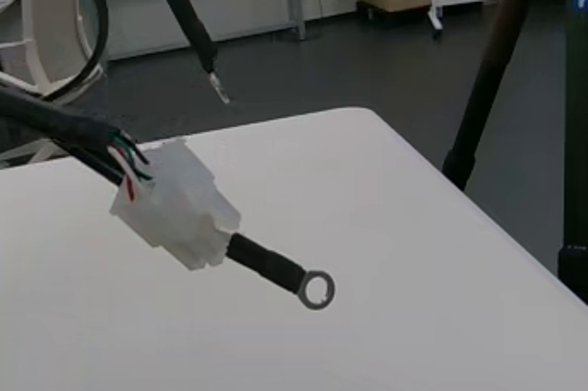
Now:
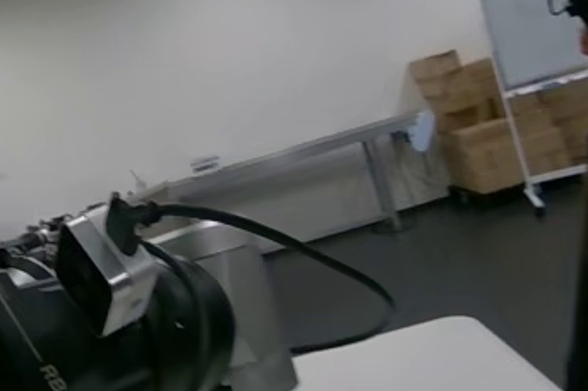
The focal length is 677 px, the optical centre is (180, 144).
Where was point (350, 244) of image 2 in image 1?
[255, 48]
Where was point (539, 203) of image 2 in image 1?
[439, 25]
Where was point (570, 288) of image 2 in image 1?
[451, 106]
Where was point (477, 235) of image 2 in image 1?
[376, 51]
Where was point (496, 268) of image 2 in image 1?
[388, 82]
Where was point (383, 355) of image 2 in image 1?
[277, 137]
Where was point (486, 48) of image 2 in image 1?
out of view
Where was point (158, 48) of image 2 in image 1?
out of view
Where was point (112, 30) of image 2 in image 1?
out of view
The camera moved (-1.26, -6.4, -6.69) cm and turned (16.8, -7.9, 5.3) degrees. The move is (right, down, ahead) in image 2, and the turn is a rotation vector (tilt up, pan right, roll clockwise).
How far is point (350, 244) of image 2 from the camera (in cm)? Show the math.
Same point in image 1: (255, 48)
Lens distortion: small
Corrected for the turn = (255, 48) rotated by (-16.8, 7.9, -5.3) degrees = (352, 237)
Shift in y = 237 - 244 = -7 px, too small to triangulate
Estimated depth ≈ 498.7 cm
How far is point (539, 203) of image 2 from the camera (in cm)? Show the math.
Same point in image 1: (439, 25)
Lens distortion: small
Corrected for the turn = (439, 25) rotated by (-16.8, 7.9, -5.3) degrees = (545, 195)
Shift in y = 195 - 203 = -8 px, too small to triangulate
Estimated depth ≈ 447.2 cm
